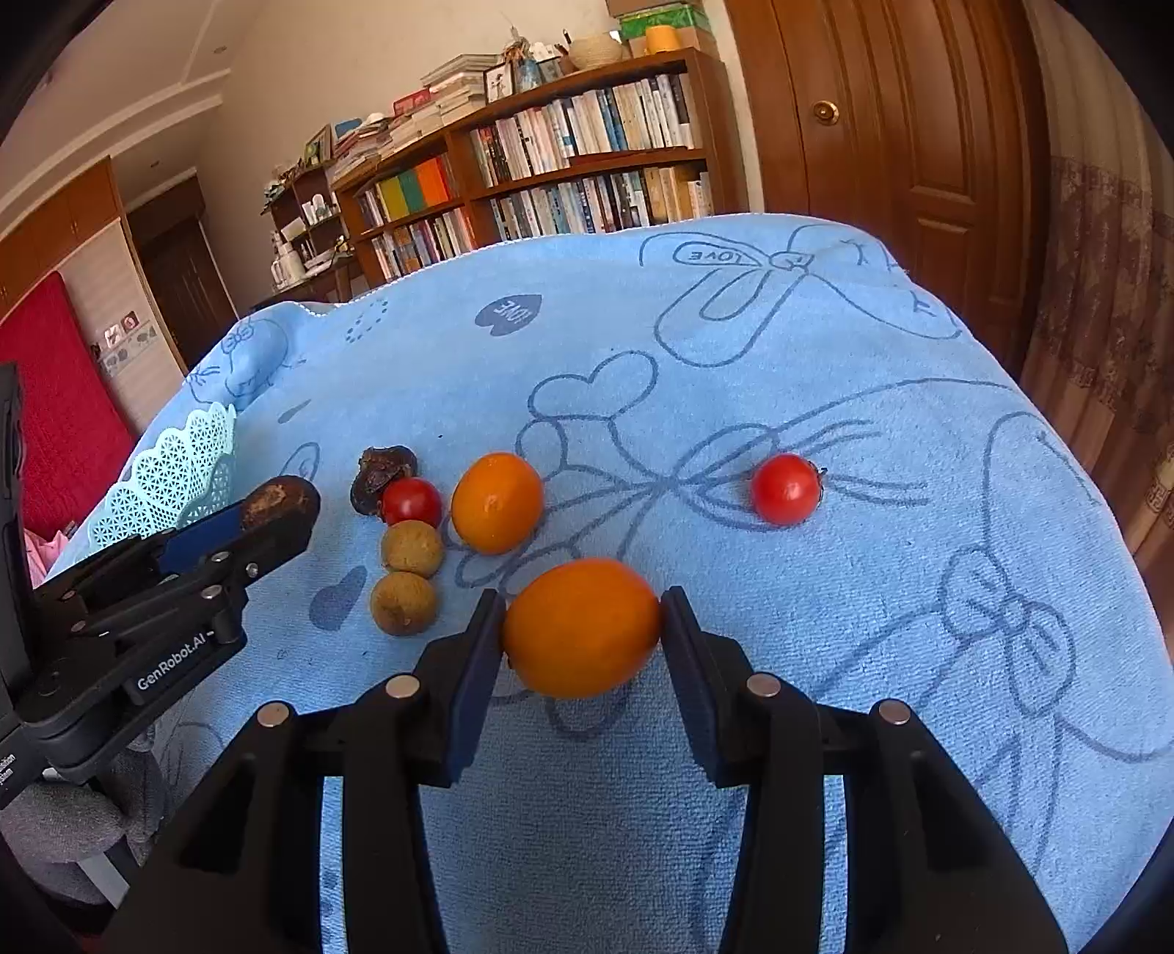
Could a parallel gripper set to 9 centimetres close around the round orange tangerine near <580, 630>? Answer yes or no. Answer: Yes.
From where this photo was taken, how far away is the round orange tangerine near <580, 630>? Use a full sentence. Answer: Measured from the camera, the round orange tangerine near <580, 630> is 10.6 centimetres away.
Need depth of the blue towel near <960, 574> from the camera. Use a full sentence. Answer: Measured from the camera, the blue towel near <960, 574> is 12.3 centimetres away.
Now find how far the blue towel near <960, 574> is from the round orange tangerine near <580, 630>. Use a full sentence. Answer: The Euclidean distance from the round orange tangerine near <580, 630> to the blue towel near <960, 574> measures 14.3 centimetres.
